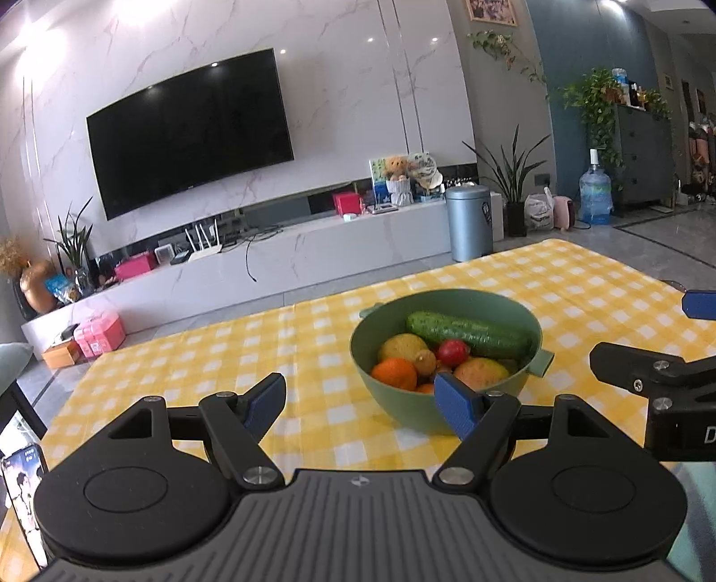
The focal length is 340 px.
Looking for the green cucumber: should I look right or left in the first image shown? right
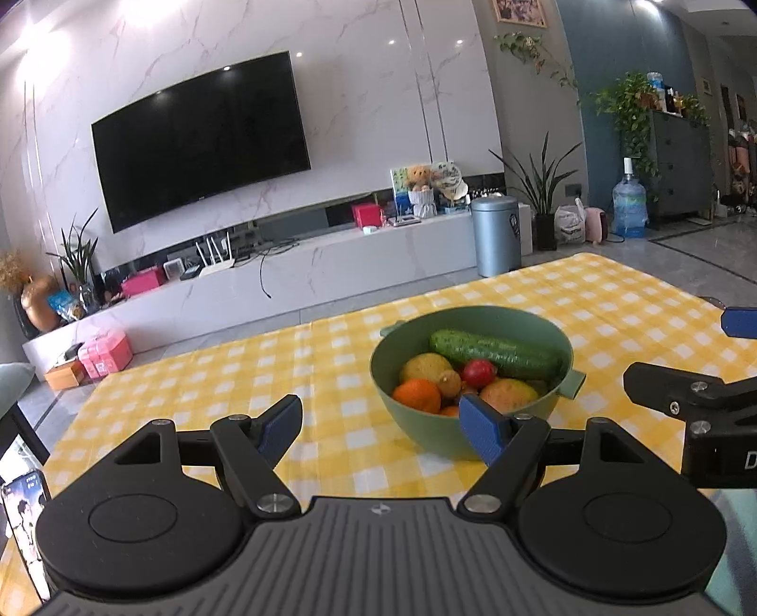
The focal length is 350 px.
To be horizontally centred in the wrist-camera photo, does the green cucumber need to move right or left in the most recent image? left
